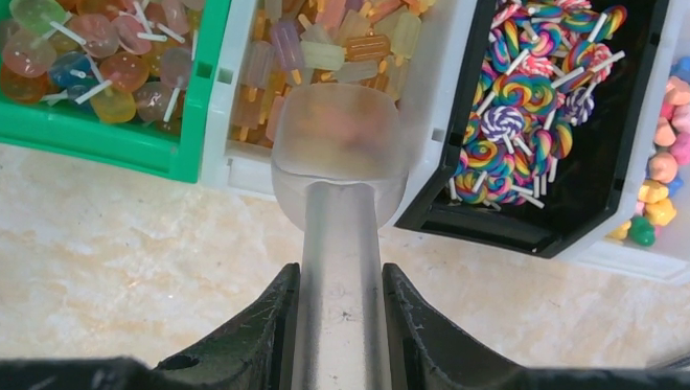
- How far is it from the tabletop at pixel (70, 256) over to the scoop at pixel (336, 143)? [centimeters] A rough figure will do. Tell me briefly.
- The distance is about 20cm.
- Which sits closer to the camera, the candies at pixel (331, 52) or the surface at (259, 363), in this frame? Tell me briefly.
- The nearer one is the surface at (259, 363).
- what is distance of the scoop at pixel (336, 143) to the camera
[centimeters] A rough figure will do. Tell me briefly.
- Its depth is about 17cm.
- Which would the camera see as farther away: the tabletop at pixel (70, 256) or the surface at (394, 292)? Tell me briefly.
- The tabletop at pixel (70, 256) sits farther back.
- Calculate the distance from the surface at (394, 292) to the surface at (59, 122). [centimeters] A rough figure will do. Tell me briefly.
- approx 21cm
- Judging from the image, how far is the candies at pixel (331, 52) from the surface at (259, 363)? [centimeters] A rough figure will do. Tell me briefly.
- Around 24cm.
- Compute the depth of the surface at (59, 122) in camera coordinates. [centimeters] A rough figure will do. Tell me briefly.
- Its depth is about 23cm.
- How far back is the surface at (127, 68) relative to the surface at (288, 130), as seen by the camera? [centimeters] A rough figure will do. Tell me briefly.
- My estimate is 6cm.
